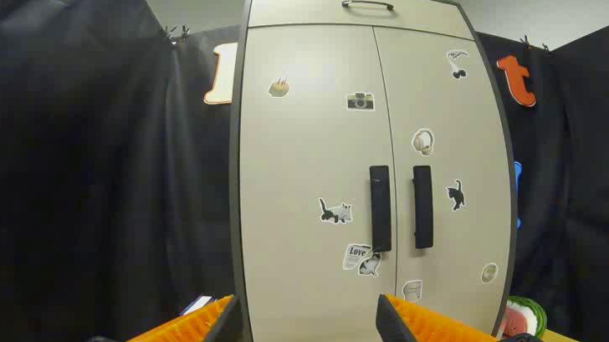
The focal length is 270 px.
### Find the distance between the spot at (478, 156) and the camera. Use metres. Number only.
0.405

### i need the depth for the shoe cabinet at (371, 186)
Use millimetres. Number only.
373

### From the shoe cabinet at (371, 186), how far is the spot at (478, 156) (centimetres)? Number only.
22.6

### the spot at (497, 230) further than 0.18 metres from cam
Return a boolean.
True

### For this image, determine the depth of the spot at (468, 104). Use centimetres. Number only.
42.2

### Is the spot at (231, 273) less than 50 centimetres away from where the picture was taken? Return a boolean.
False

